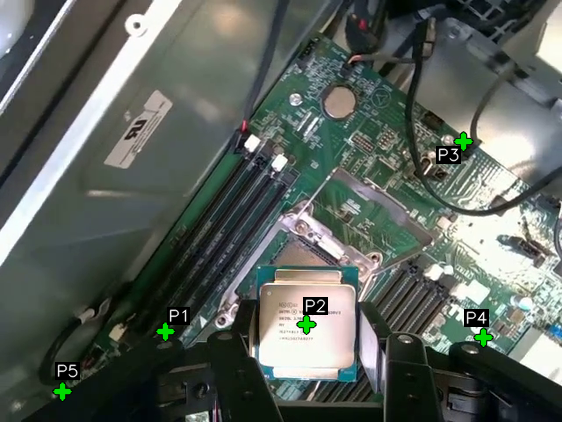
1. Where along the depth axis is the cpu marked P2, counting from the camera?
Approx. 139 mm.
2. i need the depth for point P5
Approx. 240 mm.
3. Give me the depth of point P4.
Approx. 224 mm.
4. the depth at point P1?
Approx. 232 mm.
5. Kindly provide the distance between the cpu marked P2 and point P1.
Approx. 132 mm.
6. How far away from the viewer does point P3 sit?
Approx. 220 mm.
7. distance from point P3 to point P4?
Approx. 128 mm.
